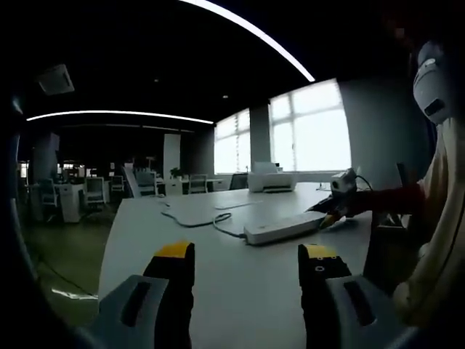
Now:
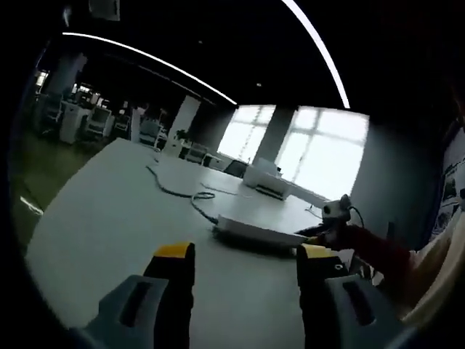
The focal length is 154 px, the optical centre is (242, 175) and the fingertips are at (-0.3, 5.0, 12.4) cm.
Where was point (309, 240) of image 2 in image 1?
[324, 220]
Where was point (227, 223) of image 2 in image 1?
[253, 234]
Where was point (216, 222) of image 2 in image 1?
[244, 236]
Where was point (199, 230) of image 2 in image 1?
[234, 248]
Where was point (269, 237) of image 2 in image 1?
[294, 231]
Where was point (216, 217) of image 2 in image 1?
[243, 232]
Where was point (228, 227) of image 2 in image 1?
[256, 237]
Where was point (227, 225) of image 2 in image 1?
[254, 235]
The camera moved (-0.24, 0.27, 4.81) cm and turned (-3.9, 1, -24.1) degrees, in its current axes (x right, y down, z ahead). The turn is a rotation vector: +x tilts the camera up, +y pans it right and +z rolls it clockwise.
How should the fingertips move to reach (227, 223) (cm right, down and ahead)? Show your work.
Match in image 1: (253, 234)
Lens distortion: small
Without the rotation = (253, 234) rotated by (3.9, -1, 24.1) degrees = (228, 221)
Shift in y = 221 − 223 = -2 px, too small to triangulate
Depth by eye ≈ 26.4 cm
Right of the camera ≈ -2.8 cm
Down from the camera ≈ 8.7 cm
From the fingertips = (right, down, depth) − fingertips = (-2.8, 8.7, 26.4) − (-0.3, 5.0, 12.4) = (-2.5, 3.7, 14.0) cm
Between the fingers? no
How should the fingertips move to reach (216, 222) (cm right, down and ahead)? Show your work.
Match in image 1: (244, 236)
Lens distortion: small
Without the rotation = (244, 236) rotated by (3.9, -1, 24.1) degrees = (219, 220)
Shift in x = 219 − 216 = 3 px, too small to triangulate
Depth by eye ≈ 29.9 cm
Right of the camera ≈ -5.5 cm
Down from the camera ≈ 9.6 cm
From the fingertips = (right, down, depth) − fingertips = (-5.5, 9.6, 29.9) − (-0.3, 5.0, 12.4) = (-5.2, 4.6, 17.5) cm
Between the fingers? no
